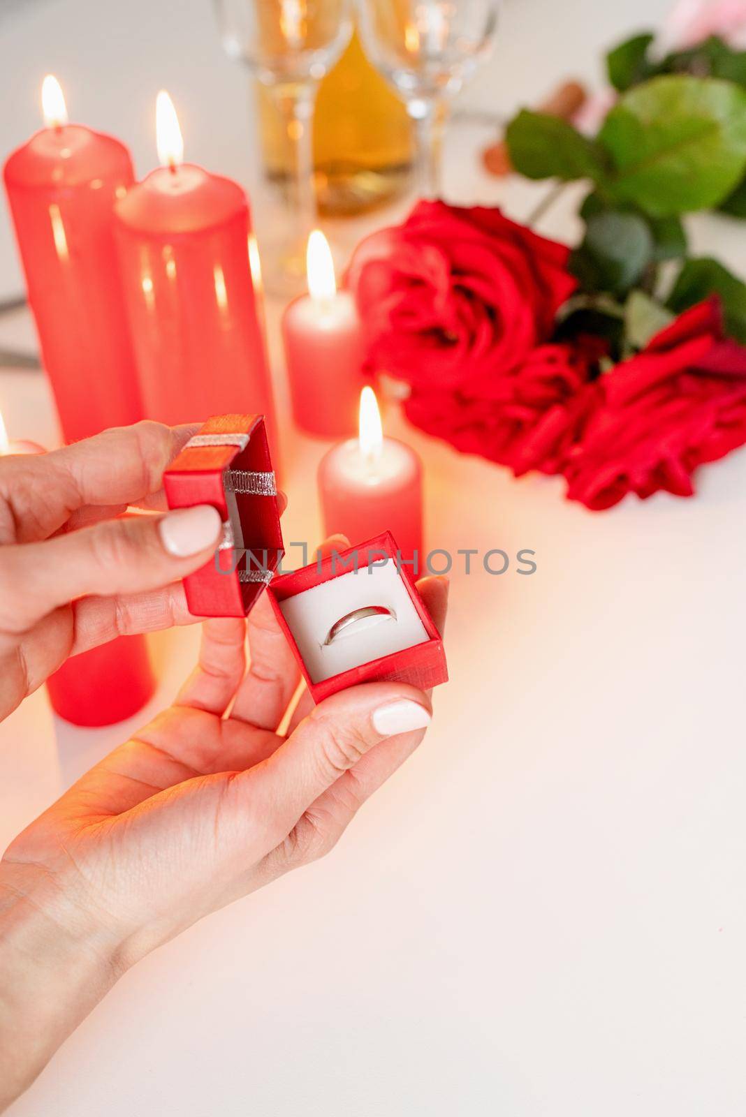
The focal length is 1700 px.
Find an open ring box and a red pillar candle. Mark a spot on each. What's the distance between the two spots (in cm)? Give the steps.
Open ring box: pixel (311, 586), depth ≈ 55.4 cm
Red pillar candle: pixel (192, 290), depth ≈ 59.8 cm
Difference in the image plane ≈ 11.2 cm
Depth difference = 59.8 - 55.4 = 4.4 cm
Distance = sqrt(difference in the image plane^2 + depth difference^2) = sqrt(11.2^2 + 4.4^2) = 12.0 cm
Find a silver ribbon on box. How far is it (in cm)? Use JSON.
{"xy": [233, 487], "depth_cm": 53.8}
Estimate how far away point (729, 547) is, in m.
0.644
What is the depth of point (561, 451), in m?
0.649
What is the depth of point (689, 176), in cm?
68.8
